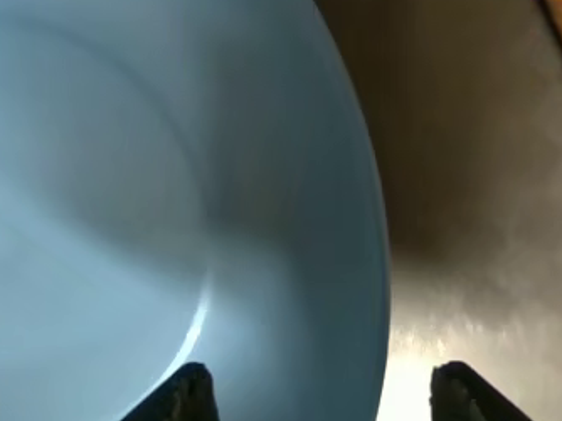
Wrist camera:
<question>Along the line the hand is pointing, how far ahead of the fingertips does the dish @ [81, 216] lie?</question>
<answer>~50 mm</answer>
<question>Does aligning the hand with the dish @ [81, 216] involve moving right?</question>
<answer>no</answer>
